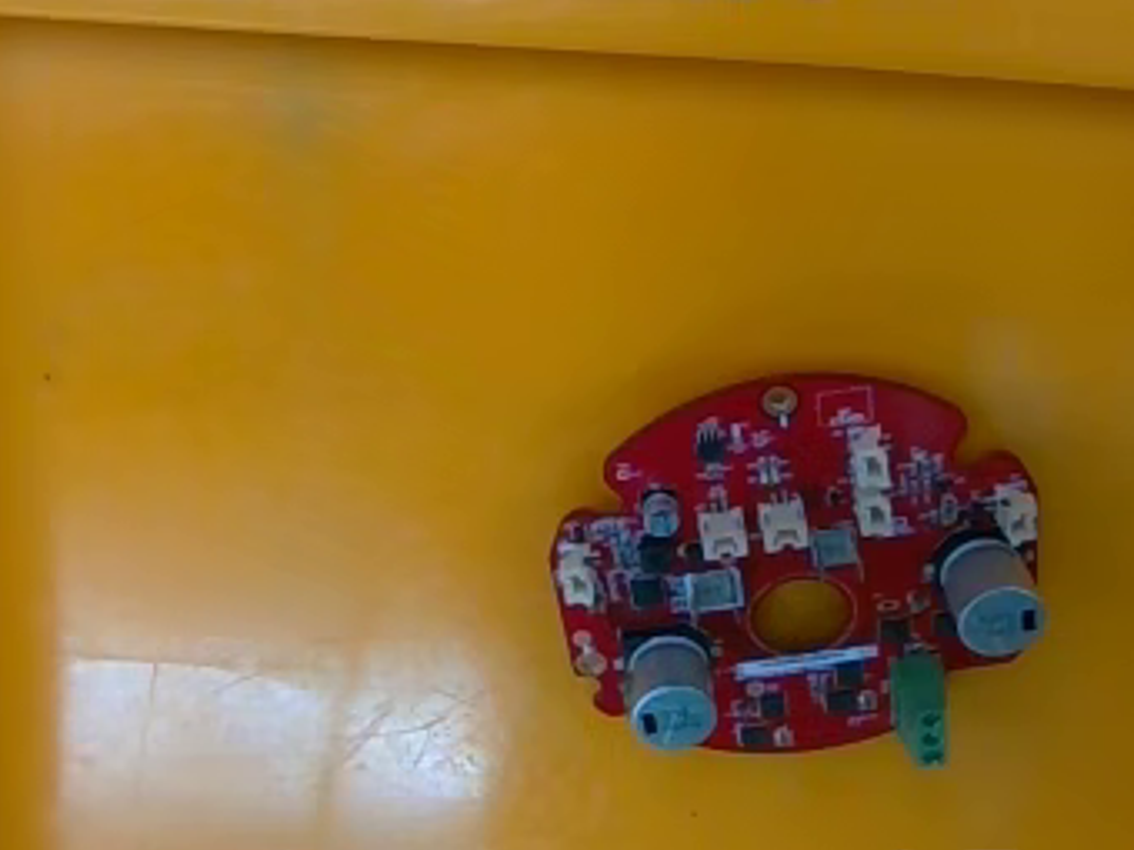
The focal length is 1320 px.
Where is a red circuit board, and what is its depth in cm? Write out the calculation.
Location: (868, 491)
Edges: (551, 563), (1035, 563)
Apparent size = 1035 − 551 = 484 px
True size ≈ 9.1 cm
Depth = focal length × true size ÷ apparent size = 1320 × 9.1 ÷ 484 = 24.8 cm
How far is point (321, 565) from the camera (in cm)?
26.0
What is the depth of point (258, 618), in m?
0.27
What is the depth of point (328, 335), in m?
0.24
